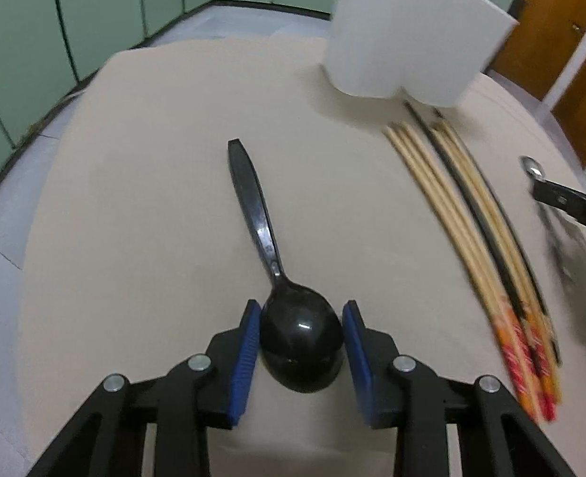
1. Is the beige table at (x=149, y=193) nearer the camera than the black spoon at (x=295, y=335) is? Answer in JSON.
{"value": false}
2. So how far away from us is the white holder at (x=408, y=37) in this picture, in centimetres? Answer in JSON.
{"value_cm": 15}
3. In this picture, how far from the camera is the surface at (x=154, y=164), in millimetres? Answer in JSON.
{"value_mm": 164}
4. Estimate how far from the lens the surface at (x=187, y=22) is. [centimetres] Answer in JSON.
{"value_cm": 141}
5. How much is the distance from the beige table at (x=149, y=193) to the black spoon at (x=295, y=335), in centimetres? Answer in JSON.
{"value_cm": 11}
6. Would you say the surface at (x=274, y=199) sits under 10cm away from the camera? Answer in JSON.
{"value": false}
